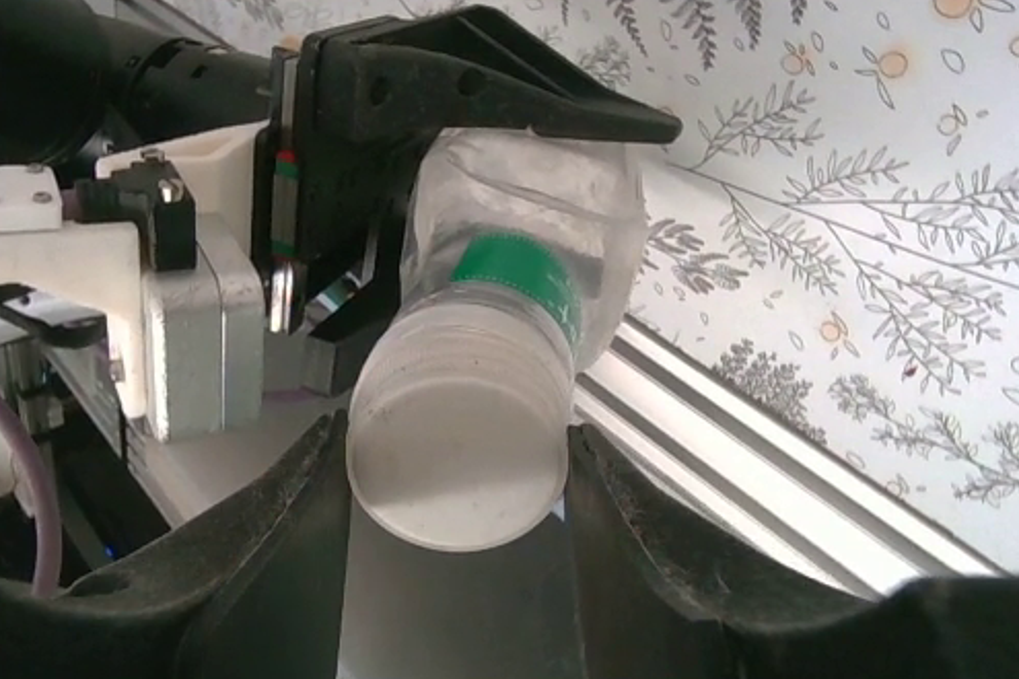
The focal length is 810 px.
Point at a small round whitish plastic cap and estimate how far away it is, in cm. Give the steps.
Location: (460, 408)
Edges: (451, 550), (467, 304)
Size in the image = √((467 - 451)² + (550 - 304)²) = 247 px
Physical size ≈ 4.5 cm
Distance = focal length × physical size / size in the image = 810 × 4.5 / 247 = 14.8 cm
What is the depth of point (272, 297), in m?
0.231
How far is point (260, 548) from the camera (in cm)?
8.5
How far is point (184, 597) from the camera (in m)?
0.066
